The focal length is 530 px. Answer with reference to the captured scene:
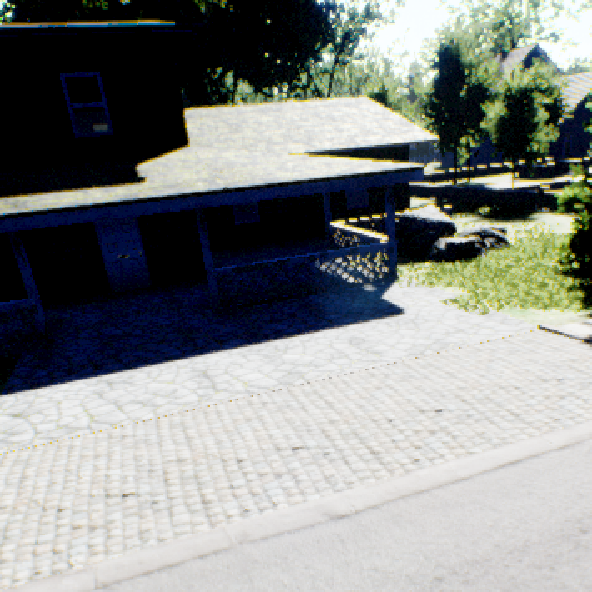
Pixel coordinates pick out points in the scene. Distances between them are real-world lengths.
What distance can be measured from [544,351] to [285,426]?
483 cm

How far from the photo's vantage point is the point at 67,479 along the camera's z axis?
6.72 m

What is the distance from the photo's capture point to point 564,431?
21.1 ft

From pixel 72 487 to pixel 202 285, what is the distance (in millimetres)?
10940

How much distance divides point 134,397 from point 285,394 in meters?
2.68

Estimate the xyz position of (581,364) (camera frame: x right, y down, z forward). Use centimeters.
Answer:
(462, 112, 827)

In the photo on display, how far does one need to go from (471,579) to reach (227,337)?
826 centimetres

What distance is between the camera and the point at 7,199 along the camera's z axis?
495 inches

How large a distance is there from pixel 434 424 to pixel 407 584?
2.87 m

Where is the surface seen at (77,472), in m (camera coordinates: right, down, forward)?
(-2.82, 2.32, 6.85)

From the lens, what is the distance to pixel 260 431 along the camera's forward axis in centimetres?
738

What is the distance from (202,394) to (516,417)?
5.02 m

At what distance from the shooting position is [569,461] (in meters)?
5.81

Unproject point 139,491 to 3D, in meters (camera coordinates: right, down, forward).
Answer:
(-1.88, 2.37, 6.26)

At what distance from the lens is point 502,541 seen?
4.71 m

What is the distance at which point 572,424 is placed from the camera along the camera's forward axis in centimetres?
657

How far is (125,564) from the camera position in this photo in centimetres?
508

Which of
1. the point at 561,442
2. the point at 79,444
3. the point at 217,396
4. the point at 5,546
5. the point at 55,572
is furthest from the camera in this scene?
the point at 217,396

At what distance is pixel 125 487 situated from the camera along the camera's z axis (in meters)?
6.36

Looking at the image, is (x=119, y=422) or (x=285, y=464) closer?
(x=285, y=464)

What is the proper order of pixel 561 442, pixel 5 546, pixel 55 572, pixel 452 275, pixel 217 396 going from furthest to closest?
1. pixel 452 275
2. pixel 217 396
3. pixel 561 442
4. pixel 5 546
5. pixel 55 572

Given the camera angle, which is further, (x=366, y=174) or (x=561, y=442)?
(x=366, y=174)
